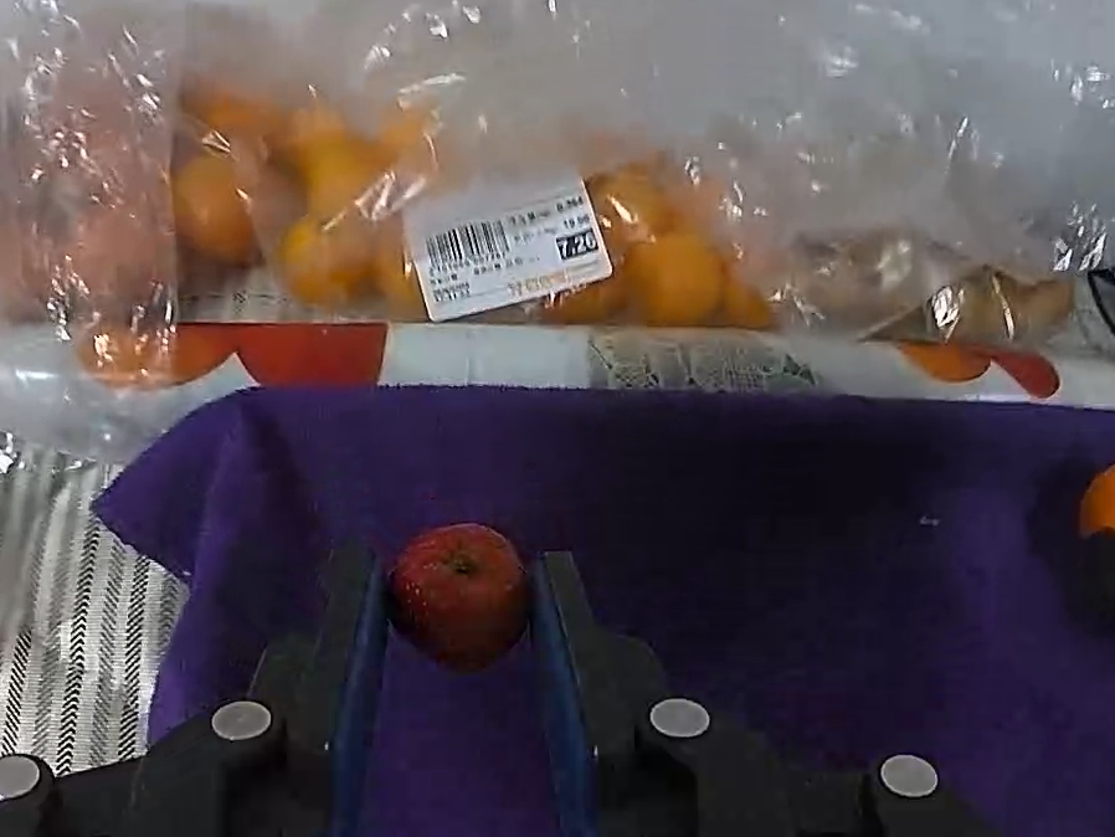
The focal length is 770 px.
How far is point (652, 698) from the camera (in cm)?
8.3
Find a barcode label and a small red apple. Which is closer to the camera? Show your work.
Barcode label: pixel (510, 257), depth ~ 22.7 cm
Small red apple: pixel (458, 592), depth ~ 11.4 cm
Depths: 11.4 < 22.7
Answer: small red apple
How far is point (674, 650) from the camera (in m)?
0.18
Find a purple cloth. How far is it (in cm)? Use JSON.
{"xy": [779, 512], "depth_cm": 19.5}
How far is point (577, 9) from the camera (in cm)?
22.4
